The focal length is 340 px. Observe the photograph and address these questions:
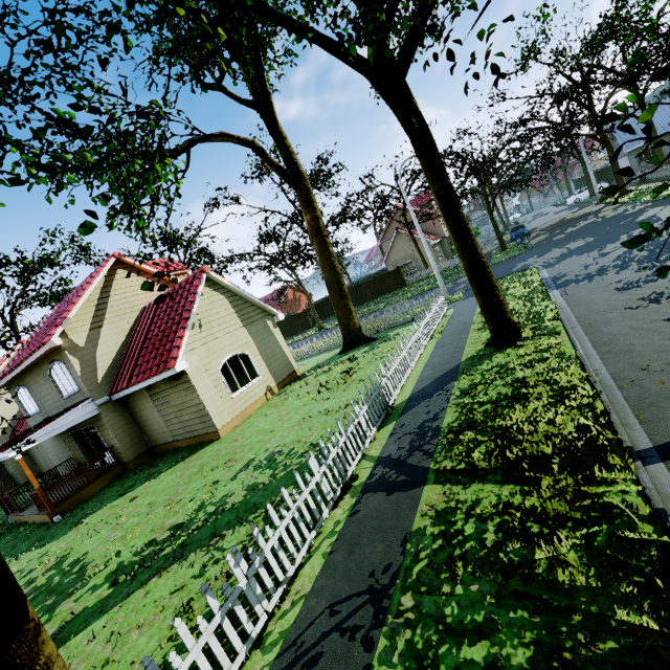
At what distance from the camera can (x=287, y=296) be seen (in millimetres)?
53844

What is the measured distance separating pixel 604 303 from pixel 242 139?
1746 centimetres

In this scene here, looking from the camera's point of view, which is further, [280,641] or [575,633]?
[280,641]

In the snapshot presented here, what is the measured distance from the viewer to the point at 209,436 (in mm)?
13422

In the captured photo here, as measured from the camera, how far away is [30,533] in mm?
12469

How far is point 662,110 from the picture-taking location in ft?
128

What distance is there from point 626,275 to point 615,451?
939 centimetres

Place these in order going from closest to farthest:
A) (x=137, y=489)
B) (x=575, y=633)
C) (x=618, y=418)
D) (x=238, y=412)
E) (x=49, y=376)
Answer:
(x=575, y=633) < (x=618, y=418) < (x=137, y=489) < (x=238, y=412) < (x=49, y=376)

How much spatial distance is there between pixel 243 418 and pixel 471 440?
1043cm

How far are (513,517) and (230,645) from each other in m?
3.96

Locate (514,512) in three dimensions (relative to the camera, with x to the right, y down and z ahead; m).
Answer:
(2.36, 2.33, 4.40)

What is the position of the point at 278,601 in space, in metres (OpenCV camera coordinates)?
(-0.77, 3.67, 4.62)

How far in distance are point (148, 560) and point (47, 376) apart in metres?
13.1

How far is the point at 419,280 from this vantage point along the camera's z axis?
122 feet

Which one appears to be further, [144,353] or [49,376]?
[49,376]

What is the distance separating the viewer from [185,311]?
44.2 ft

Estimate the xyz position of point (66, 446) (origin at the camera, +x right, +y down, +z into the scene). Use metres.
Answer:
(-13.83, 5.74, 17.25)

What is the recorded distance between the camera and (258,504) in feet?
23.6

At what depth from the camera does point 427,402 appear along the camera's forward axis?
8414 millimetres

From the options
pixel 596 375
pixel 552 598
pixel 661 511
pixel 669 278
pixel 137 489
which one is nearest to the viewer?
pixel 552 598

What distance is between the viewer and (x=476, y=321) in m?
13.2

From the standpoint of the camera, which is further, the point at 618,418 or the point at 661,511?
the point at 618,418

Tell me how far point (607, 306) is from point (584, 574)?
8.54 meters
